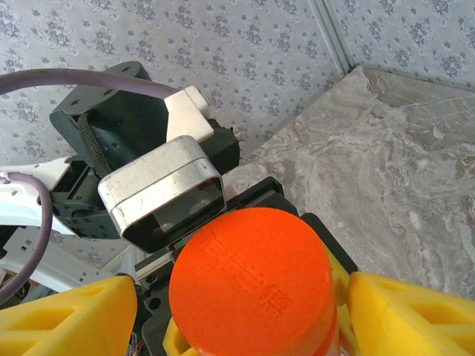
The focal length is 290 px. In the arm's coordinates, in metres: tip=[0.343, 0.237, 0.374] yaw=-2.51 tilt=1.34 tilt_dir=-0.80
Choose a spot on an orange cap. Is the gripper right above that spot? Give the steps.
Orange cap: at (251, 278)
Going straight down, the gripper lands at: (241, 287)
Error right in the picture ≈ 0.008 m
Error up in the picture ≈ -0.004 m
Picture right, in the arm's axes = (cos(yaw), sin(yaw)) = (cos(-2.51), sin(-2.51)) = (-0.807, -0.590)
Picture up, in the arm's axes = (-sin(yaw), cos(yaw)) = (0.590, -0.807)
Move = error right · picture right + error up · picture up = 0.008 · (-0.807, -0.590) + (-0.004) · (0.590, -0.807) = (-0.009, -0.001) m
Goal = tip + move = (0.343, 0.237) + (-0.009, -0.001) = (0.334, 0.236) m
Distance to move = √((-0.009)² + (-0.001)²) = 0.009 m
Lined up (within 0.02 m)? 0.009 < 0.02, so yes
